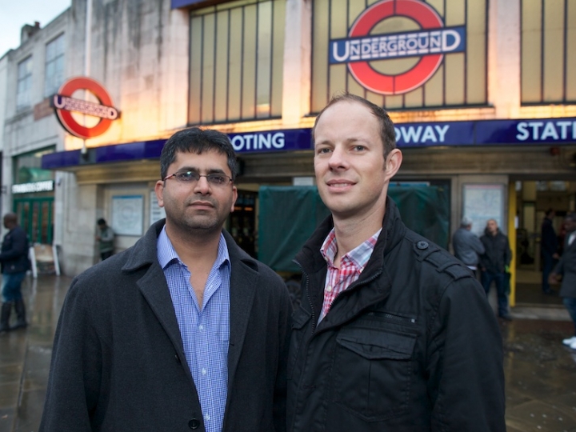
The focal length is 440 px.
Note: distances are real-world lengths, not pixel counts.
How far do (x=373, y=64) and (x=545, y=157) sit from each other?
3.83m

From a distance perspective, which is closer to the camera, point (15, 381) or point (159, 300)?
point (159, 300)

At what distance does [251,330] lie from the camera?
6.53ft

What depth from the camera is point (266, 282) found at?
2164mm

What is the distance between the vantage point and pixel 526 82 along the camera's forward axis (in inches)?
329

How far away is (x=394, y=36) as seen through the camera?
9.00 metres

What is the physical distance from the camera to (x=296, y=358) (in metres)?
1.77

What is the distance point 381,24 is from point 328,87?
1.66 meters

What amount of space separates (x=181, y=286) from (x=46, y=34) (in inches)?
667

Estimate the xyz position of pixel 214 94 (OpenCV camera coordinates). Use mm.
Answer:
(-1838, -3034, 10993)

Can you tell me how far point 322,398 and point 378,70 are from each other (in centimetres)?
865

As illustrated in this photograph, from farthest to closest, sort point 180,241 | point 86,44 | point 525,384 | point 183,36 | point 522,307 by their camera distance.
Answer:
point 86,44
point 183,36
point 522,307
point 525,384
point 180,241

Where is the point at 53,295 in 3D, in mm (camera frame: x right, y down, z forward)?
(-5416, 1838, 10263)

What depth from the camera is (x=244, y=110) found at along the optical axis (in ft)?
34.7

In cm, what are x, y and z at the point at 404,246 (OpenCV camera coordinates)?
(44, 11, 167)

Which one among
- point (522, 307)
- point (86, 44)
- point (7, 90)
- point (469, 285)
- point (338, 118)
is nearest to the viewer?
point (469, 285)

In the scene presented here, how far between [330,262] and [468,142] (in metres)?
6.57

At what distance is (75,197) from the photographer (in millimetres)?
13578

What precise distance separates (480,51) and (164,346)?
8886mm

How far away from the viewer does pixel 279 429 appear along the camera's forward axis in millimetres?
2061

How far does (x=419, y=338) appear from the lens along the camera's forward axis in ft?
4.75

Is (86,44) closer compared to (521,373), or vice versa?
(521,373)

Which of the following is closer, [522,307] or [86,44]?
[522,307]
